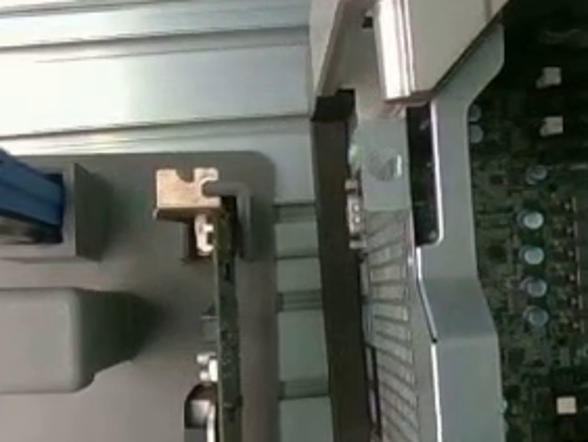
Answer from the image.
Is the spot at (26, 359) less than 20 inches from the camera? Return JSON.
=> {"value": true}
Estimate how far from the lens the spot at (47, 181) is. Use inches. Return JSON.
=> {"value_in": 12.3}
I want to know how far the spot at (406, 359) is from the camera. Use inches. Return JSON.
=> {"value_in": 9.6}
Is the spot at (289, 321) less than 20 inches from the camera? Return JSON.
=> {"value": true}
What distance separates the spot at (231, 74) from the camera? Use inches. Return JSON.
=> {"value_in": 15.0}
